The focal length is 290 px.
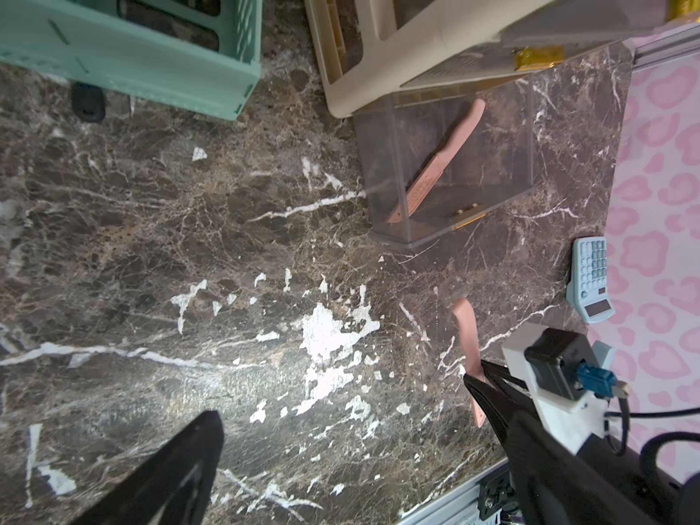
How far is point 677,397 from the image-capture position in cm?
56.9

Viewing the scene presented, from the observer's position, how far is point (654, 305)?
1.945 ft

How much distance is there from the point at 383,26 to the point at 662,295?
30.59 inches

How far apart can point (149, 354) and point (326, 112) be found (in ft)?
0.77

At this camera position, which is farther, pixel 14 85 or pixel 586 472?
pixel 14 85

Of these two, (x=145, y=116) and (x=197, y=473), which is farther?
(x=145, y=116)

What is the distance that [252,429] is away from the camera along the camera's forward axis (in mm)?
276

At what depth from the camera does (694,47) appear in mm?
523

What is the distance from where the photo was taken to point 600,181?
0.54 m

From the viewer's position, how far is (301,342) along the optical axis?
0.942ft

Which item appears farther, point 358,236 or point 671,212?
point 671,212

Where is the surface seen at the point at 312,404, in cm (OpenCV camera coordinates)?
(-3.8, 13.6, 30.3)

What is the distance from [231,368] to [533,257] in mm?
461

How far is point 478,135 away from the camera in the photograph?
364mm

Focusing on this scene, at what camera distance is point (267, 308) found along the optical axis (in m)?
0.27

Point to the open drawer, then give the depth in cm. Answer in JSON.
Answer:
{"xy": [516, 136], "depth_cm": 40.0}

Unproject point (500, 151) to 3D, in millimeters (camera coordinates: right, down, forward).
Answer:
(204, -141, 388)

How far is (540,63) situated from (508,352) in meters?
0.19
